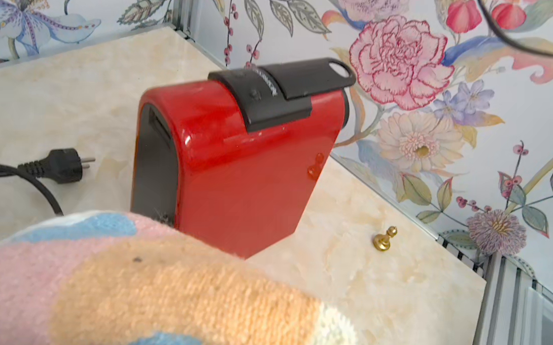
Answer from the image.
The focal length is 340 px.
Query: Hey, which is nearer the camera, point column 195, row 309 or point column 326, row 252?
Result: Pretty sure it's point column 195, row 309.
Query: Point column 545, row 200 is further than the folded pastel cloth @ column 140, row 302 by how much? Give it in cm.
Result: About 43.1 cm further away.
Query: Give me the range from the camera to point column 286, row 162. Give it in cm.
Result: Somewhere near 32.3 cm.
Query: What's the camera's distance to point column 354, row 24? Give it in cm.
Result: 56.4 cm, roughly.
